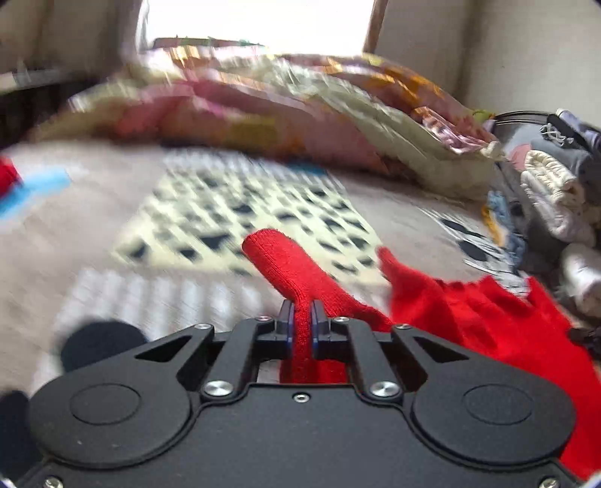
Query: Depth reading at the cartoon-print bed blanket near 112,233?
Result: approximately 240 millimetres
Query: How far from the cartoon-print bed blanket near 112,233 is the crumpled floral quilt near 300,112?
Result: approximately 494 millimetres
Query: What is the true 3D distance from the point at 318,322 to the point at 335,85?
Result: approximately 715 millimetres
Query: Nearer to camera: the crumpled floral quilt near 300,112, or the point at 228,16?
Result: the crumpled floral quilt near 300,112
